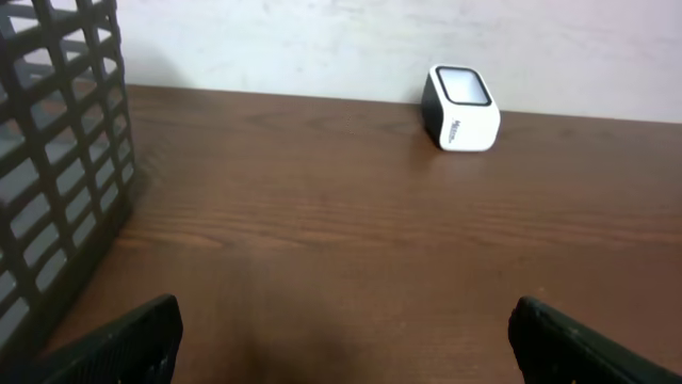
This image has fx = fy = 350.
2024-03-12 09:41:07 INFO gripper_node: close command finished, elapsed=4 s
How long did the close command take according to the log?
The log says the close command took 4 s.
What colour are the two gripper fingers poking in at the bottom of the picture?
The gripper fingers are black.
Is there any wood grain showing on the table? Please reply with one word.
Yes
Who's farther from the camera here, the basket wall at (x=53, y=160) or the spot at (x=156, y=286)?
The spot at (x=156, y=286)
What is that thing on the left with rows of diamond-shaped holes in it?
It looks like the side of a plastic basket with a lattice pattern.
